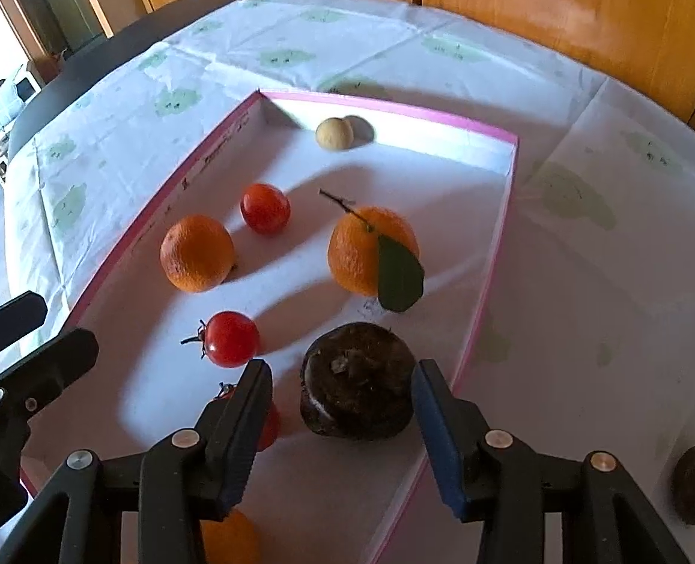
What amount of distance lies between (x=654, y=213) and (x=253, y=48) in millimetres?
419

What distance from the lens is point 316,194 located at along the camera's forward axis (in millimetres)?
217

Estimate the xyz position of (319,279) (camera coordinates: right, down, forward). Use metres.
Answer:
(-0.014, -0.001, 0.188)

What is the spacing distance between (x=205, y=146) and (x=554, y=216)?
224mm

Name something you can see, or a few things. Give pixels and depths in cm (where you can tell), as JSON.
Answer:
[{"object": "orange", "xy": [229, 550], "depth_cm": 10.5}, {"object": "white patterned tablecloth", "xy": [620, 283], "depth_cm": 16.8}, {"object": "green leaf", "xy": [401, 276], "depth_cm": 15.3}, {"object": "dark brown round fruit", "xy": [357, 388], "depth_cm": 13.3}, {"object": "small tan fruit", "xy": [333, 133], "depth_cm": 22.1}, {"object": "pink-rimmed white tray", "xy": [487, 257]}]

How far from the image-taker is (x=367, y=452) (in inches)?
5.70

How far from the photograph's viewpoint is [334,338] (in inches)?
5.75

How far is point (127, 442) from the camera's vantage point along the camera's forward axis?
154 millimetres

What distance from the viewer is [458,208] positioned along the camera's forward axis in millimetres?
200

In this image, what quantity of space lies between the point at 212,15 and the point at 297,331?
0.571 metres

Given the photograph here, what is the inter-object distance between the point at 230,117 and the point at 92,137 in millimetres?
226

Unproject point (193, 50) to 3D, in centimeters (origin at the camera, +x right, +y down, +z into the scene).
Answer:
(-20.1, -30.3, 38.3)

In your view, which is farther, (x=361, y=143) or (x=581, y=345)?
(x=361, y=143)

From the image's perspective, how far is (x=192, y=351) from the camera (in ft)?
0.577

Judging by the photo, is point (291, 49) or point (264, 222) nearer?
point (264, 222)

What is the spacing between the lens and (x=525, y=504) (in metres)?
0.057

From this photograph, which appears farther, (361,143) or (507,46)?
(507,46)

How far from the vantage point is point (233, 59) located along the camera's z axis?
1.119ft
